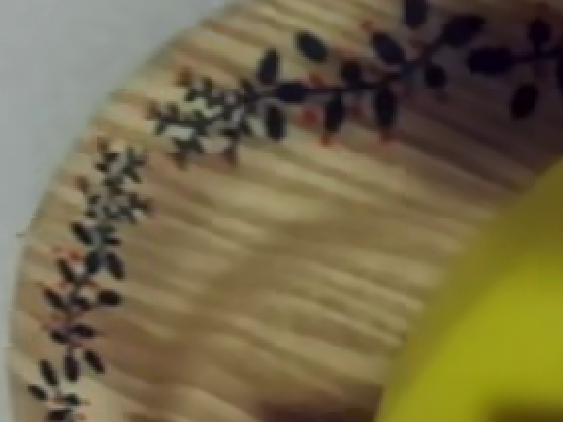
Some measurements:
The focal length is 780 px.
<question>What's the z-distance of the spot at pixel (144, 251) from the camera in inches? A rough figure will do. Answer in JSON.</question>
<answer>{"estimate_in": 8}</answer>
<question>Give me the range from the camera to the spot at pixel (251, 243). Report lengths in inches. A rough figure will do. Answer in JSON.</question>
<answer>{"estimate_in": 8}</answer>
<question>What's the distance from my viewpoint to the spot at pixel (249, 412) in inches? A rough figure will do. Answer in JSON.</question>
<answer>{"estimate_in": 8}</answer>
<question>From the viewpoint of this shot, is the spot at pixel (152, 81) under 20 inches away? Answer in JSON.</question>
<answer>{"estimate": true}</answer>
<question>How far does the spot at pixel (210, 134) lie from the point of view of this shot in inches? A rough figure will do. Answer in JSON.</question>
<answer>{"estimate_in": 7}</answer>
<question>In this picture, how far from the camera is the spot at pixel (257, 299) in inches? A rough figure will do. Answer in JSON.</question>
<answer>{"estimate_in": 8}</answer>
